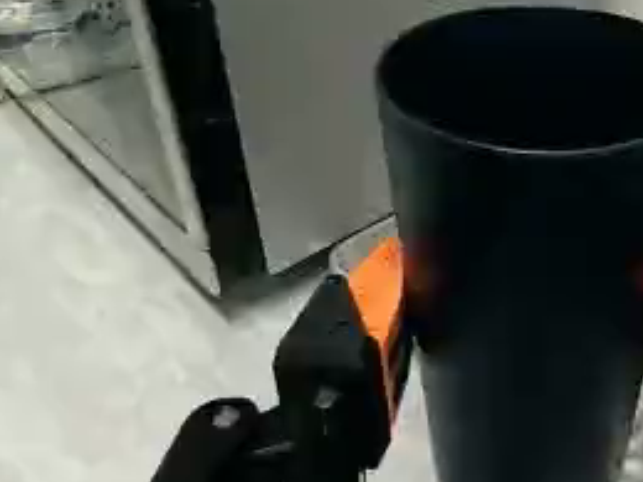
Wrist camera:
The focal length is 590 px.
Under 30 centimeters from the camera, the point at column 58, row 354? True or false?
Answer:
False
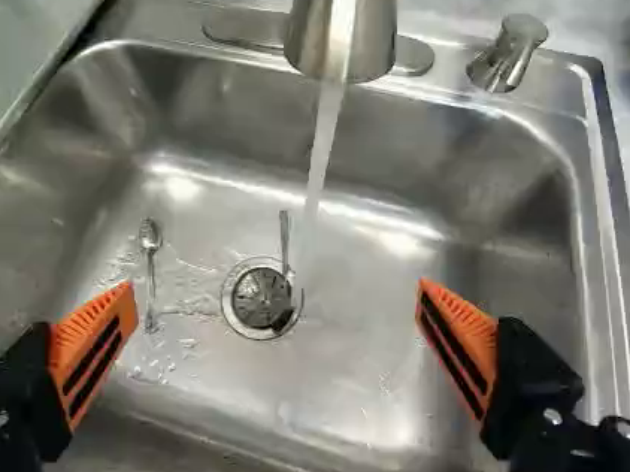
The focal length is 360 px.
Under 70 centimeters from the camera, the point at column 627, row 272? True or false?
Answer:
True
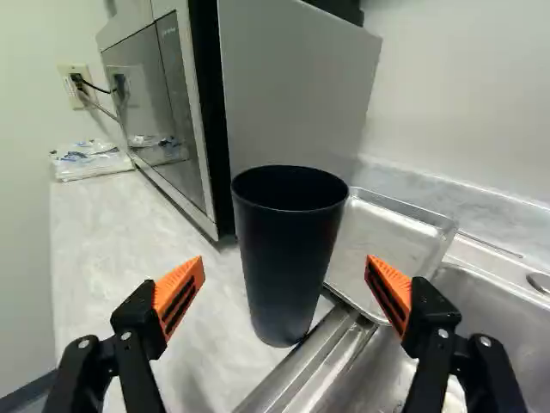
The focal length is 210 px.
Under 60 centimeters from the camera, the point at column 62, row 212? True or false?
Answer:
True
